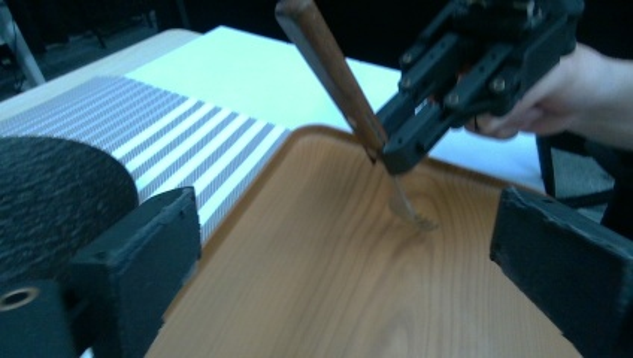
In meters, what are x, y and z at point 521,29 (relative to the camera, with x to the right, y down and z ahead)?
(0.109, -0.079, 0.169)

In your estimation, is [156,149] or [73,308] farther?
[156,149]

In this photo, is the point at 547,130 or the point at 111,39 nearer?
the point at 547,130

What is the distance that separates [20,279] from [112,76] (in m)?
0.29

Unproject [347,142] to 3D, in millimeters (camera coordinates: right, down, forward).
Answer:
(34, -38, 339)

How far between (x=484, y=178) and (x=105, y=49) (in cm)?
228.9

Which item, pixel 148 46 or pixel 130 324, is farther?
pixel 148 46

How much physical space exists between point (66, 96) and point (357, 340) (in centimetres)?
40.3

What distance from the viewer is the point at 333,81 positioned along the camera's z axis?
14.5 centimetres

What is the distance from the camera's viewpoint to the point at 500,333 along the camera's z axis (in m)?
0.21

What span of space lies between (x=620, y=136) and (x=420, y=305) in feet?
0.70

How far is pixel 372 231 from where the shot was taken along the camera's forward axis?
0.26 m

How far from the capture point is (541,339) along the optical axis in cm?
20.9

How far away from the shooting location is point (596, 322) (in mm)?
63

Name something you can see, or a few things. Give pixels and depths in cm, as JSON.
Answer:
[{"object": "wooden tray", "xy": [314, 284], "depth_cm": 22.1}]

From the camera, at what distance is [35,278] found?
0.652 ft

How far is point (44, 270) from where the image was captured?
20.3cm

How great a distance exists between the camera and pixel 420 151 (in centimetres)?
17.4
